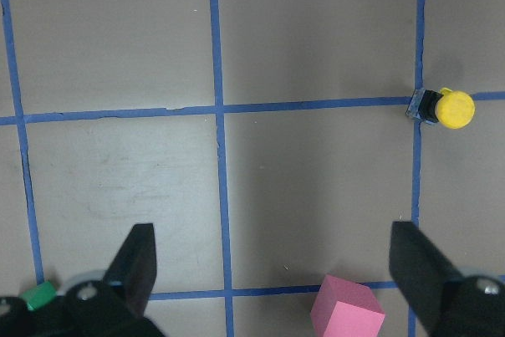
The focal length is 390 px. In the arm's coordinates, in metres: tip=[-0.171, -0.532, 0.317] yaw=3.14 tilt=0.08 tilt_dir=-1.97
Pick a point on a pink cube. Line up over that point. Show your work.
Pink cube: at (346, 311)
Spot straight below the gripper: (251, 133)
Gap right in the picture ~ 0.104 m
Gap up in the picture ~ -0.200 m
Picture right, in the arm's axes = (cos(yaw), sin(yaw)) = (cos(3.14), sin(3.14)) = (-1.000, 0.002)
Picture up, in the arm's axes = (-sin(yaw), cos(yaw)) = (-0.002, -1.000)
Move = gap right * picture right + gap up * picture up = 0.104 * (-1.000, 0.002) + (-0.200) * (-0.002, -1.000) = (-0.104, 0.200) m
Target = tip + move = (-0.171, -0.532) + (-0.104, 0.200) = (-0.275, -0.332) m
Length of the move = sqrt((-0.104)**2 + 0.200**2) = 0.225 m
Lined up already (within 0.02 m)? 0.225 >= 0.02, so no
